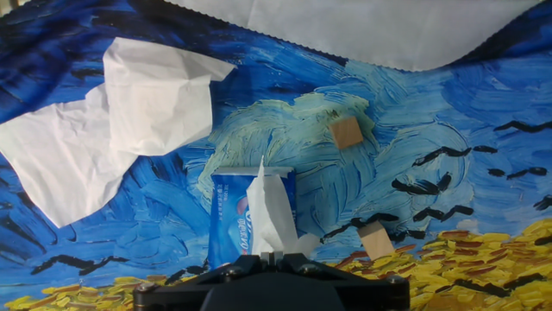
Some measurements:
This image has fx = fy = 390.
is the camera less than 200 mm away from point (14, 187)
No.
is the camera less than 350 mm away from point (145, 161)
No.
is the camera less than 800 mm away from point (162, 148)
Yes.
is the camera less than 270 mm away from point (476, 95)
No.
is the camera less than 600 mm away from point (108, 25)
Yes.
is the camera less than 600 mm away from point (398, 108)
Yes.
